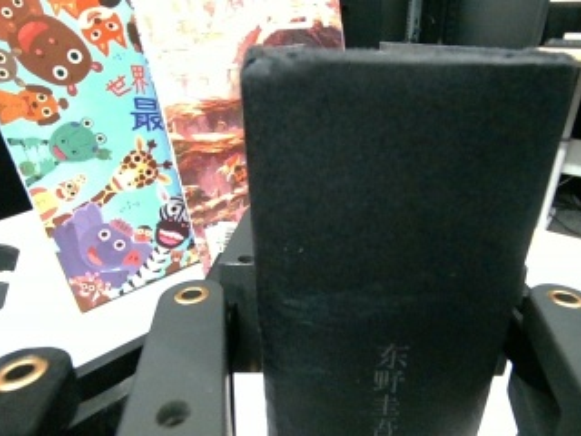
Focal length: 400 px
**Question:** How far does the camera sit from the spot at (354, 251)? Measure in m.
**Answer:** 0.062 meters

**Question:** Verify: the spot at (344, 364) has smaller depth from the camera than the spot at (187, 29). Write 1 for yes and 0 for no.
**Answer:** 1

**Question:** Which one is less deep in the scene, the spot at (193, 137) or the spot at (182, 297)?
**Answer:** The spot at (182, 297)

